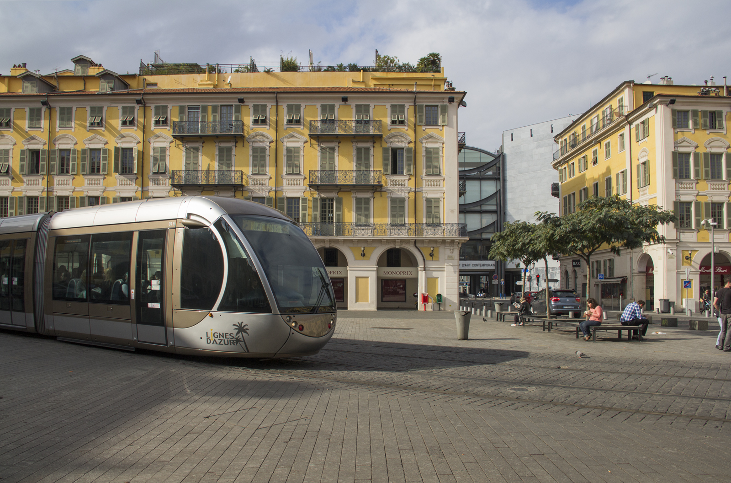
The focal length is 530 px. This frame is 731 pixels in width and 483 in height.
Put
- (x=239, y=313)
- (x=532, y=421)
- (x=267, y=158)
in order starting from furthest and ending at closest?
1. (x=267, y=158)
2. (x=239, y=313)
3. (x=532, y=421)

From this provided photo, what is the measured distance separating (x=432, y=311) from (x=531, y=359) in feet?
76.3

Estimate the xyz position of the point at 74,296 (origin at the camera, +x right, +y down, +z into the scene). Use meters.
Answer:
(-6.52, 1.22, 11.95)

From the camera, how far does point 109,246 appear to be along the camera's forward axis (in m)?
11.4

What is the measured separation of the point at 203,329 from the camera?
9570mm

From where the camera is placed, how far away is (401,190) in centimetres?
3612

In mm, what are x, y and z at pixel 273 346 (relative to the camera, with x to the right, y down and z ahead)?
(-1603, 1826, 9273)

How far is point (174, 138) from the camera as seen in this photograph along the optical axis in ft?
119

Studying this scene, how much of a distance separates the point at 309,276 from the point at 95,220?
216 inches

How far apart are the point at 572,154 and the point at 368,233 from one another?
30018 millimetres

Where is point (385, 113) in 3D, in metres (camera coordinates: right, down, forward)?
(1.37, -8.82, 36.66)

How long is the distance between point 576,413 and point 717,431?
1.52 m

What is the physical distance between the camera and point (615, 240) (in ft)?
70.6

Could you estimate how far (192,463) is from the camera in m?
4.53

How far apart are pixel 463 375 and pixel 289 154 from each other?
2898cm

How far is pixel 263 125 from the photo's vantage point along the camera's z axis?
1438 inches

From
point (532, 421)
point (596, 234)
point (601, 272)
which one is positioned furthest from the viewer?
point (601, 272)

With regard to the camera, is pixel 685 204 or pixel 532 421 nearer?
pixel 532 421

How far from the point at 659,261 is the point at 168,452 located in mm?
40542

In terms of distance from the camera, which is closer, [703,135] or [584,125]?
[703,135]

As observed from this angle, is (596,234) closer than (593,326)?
No

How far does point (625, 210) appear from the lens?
22.4 metres

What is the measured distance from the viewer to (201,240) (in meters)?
9.86
